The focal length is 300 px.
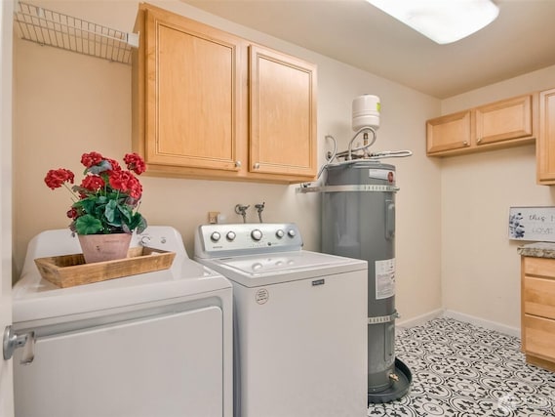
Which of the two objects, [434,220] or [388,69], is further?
[434,220]

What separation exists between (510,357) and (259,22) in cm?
325

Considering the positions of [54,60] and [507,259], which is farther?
[507,259]

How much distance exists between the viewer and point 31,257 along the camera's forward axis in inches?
50.6

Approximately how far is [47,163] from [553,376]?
356 cm

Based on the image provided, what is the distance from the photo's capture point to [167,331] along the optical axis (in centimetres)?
100

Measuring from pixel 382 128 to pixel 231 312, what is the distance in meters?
2.45

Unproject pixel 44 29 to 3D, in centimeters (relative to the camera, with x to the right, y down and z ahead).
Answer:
(-112, -85, 143)

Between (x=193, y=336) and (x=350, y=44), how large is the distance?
2.33 meters

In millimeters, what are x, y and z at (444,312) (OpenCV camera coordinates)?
(1909, 1195, 3461)

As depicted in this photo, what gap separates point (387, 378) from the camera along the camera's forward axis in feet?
6.74

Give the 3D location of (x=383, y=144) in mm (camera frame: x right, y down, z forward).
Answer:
(1036, -627, 2942)

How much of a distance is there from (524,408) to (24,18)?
3389 mm

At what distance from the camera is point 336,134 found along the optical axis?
103 inches

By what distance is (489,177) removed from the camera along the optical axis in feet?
10.2

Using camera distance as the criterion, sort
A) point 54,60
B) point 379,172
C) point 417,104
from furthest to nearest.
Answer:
point 417,104, point 379,172, point 54,60

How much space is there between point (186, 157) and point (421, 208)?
2704mm

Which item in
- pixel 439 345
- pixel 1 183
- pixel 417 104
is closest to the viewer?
pixel 1 183

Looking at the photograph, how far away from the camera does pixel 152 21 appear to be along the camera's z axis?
1429 mm

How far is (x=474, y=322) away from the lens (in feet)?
10.6

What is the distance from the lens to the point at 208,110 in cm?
160

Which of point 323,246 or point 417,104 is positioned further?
point 417,104

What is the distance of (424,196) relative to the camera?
10.9 feet
